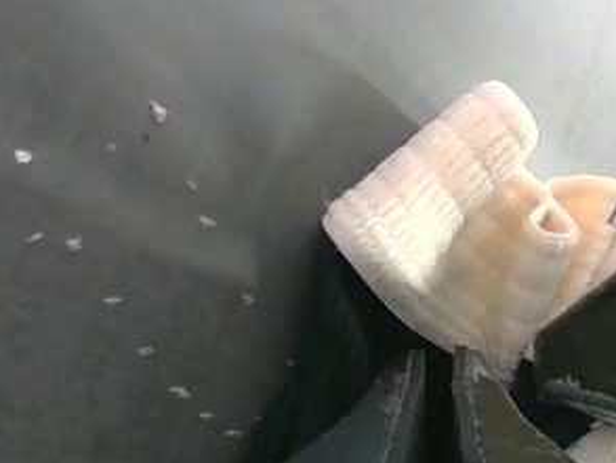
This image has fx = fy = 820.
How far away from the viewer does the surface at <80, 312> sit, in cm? 10.8
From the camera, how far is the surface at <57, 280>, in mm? 105
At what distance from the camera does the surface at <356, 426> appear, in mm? 105
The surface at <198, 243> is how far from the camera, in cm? 12.0
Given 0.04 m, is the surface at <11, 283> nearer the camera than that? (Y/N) N
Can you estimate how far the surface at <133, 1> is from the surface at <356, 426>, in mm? 61
